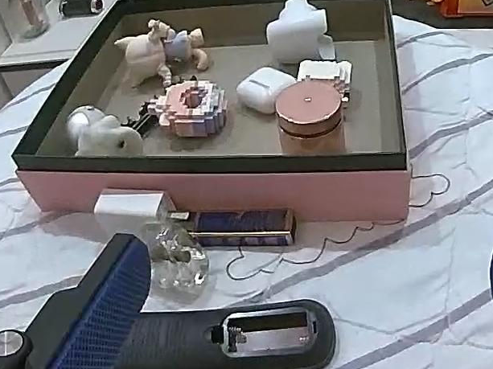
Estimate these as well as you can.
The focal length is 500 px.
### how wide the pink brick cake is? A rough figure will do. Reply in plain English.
To grasp the pink brick cake, the gripper must open about 6 centimeters.

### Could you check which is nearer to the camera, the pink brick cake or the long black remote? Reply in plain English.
Between the pink brick cake and the long black remote, the lens is nearest to the long black remote.

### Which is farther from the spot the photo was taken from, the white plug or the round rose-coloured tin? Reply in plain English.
Depth comparison of the white plug and the round rose-coloured tin: the farther is the white plug.

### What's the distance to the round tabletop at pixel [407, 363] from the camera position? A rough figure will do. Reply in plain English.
The image puts the round tabletop at a depth of 24 centimeters.

